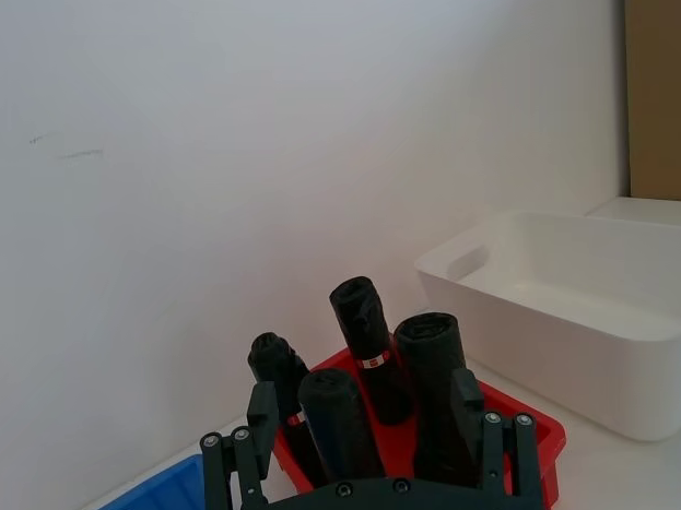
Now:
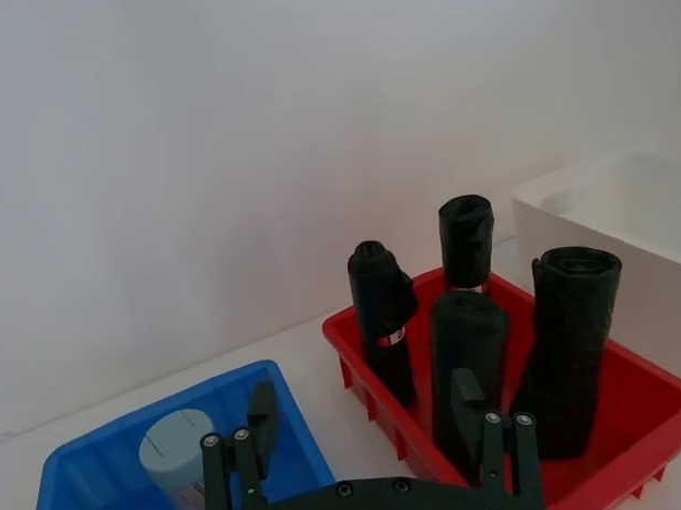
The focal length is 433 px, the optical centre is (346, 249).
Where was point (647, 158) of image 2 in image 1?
[533, 214]
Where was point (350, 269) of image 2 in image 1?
[250, 361]
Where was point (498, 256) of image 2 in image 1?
hidden
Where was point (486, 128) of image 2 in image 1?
[391, 209]
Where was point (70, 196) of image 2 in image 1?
[10, 331]
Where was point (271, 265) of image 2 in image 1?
[209, 363]
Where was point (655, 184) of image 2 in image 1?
[544, 234]
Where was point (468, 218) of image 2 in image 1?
[353, 299]
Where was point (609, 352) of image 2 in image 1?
[492, 398]
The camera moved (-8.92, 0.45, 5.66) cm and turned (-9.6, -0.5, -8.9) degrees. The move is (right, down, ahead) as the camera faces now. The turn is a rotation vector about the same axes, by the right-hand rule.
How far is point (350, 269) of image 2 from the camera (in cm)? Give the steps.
In image 1: (250, 361)
Lens distortion: small
Corrected for the turn = (250, 361) rotated by (9.6, 0.5, 8.9) degrees = (246, 271)
Parallax in x = 246 - 350 = -104 px
Pixels from centre = 246 - 346 = -100 px
Depth = (focal length * move right - pixels from centre * move ahead) / parallax = (433 * (-8.92) - (-100) * 5.66) / (-104) = (-3862.36 - (-566)) / (-104) = -3296.36 / (-104) = 31.7 cm
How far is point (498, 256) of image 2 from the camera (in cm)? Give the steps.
In image 1: hidden, so can't triangulate
Depth by eye ~ 58.6 cm
